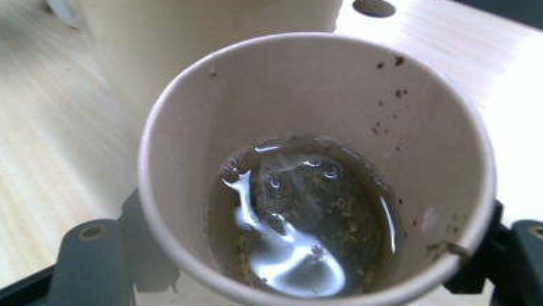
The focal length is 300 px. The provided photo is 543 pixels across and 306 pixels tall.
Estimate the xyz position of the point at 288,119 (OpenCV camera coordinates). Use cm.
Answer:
(0.6, -1.2, 11.1)

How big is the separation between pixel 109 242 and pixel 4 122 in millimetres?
235

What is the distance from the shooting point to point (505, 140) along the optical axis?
0.23 meters

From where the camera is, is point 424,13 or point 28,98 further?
point 424,13

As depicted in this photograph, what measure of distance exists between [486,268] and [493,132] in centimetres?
20.8

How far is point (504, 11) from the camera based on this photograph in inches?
32.98

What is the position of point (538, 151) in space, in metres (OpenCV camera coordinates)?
(0.193, -0.001, 0.221)

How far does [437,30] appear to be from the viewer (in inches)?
12.81

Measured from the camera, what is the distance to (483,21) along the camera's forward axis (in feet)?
1.12

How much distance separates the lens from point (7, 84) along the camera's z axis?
0.816 feet

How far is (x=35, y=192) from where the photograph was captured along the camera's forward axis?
0.19m

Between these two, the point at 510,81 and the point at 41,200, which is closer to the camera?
the point at 41,200

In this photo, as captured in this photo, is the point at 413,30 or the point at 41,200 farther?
the point at 413,30

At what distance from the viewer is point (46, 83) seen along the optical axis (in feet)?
0.82

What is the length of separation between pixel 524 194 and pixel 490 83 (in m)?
0.12

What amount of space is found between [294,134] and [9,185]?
191 mm

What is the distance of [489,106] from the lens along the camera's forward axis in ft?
0.82
